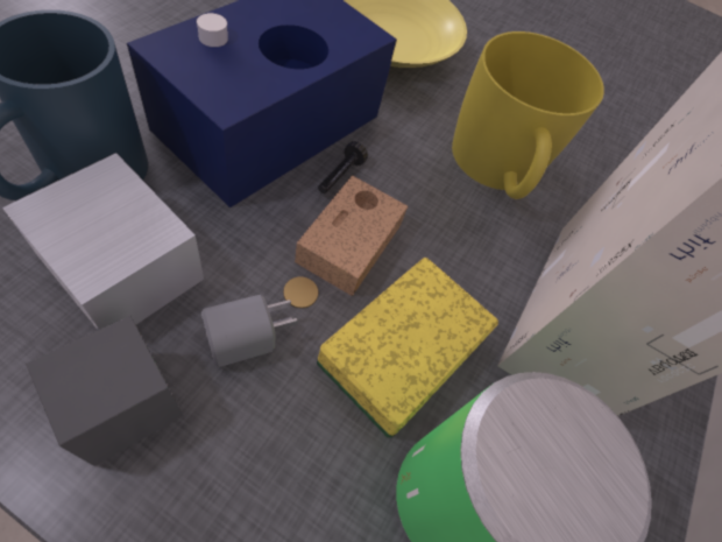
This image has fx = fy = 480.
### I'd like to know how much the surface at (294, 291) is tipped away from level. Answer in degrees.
about 0°

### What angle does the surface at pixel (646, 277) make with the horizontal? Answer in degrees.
about 90°

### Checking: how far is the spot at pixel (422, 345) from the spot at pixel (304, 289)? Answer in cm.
about 8.7 centimeters

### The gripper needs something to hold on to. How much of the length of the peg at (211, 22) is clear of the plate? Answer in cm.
about 1.1 centimeters

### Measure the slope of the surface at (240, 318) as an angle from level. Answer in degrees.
about 0°

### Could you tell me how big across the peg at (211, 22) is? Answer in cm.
about 1.9 centimeters

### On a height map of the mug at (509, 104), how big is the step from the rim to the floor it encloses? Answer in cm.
about 7.9 centimeters

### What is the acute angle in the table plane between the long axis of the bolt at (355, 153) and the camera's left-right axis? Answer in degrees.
about 58°

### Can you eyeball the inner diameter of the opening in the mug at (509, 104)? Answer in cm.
about 8.7 centimeters

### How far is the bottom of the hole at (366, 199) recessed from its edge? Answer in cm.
about 1.2 centimeters

